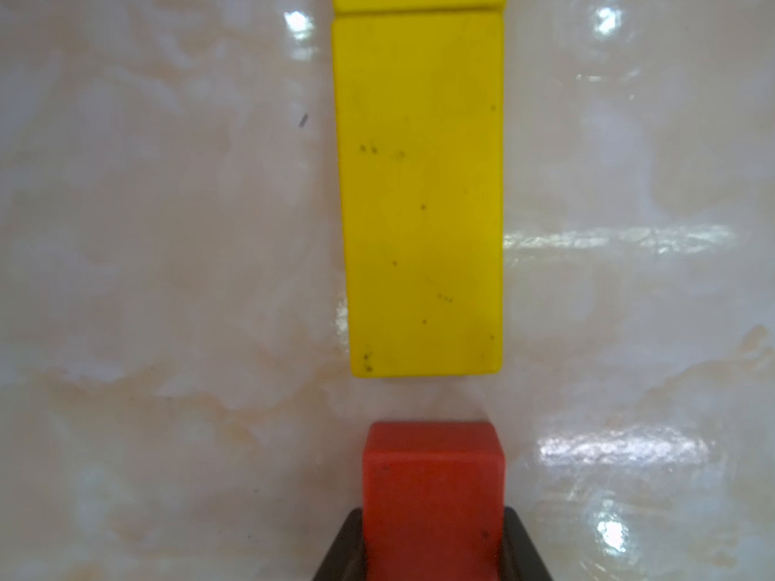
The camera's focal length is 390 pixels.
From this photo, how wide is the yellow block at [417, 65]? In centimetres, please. 2.9 cm
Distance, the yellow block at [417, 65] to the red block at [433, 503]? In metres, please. 0.078 m
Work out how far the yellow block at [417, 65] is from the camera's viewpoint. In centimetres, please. 6.7 cm
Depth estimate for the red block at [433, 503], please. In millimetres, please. 80 mm
